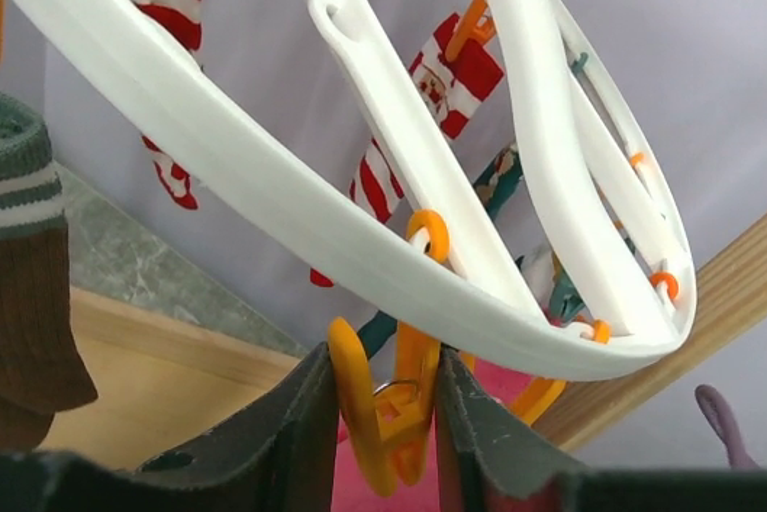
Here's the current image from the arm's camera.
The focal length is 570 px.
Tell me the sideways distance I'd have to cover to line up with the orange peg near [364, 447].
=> 0.2 inches to the left to line up with the orange peg near [364, 447].
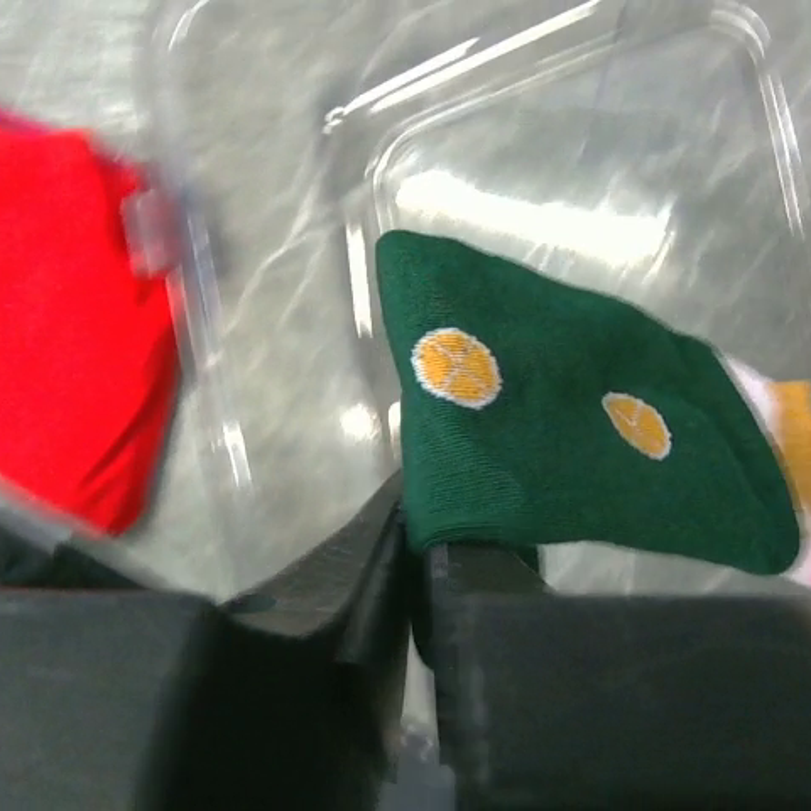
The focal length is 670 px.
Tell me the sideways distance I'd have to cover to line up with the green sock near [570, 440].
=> 1.2 inches to the right to line up with the green sock near [570, 440].
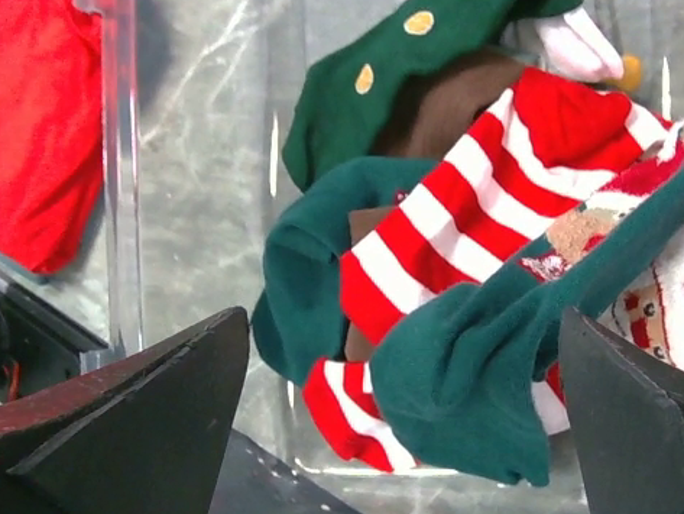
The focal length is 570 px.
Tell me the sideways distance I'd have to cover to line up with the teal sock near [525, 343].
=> 1.5 inches to the right to line up with the teal sock near [525, 343].
